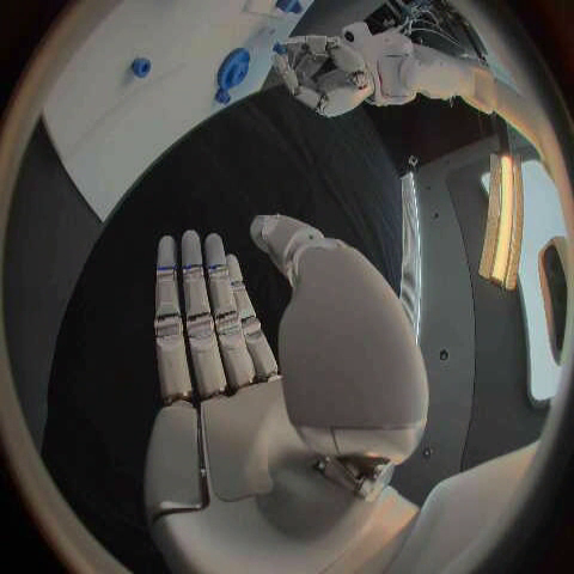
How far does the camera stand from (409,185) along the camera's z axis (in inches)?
74.96

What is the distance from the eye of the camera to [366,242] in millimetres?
1112
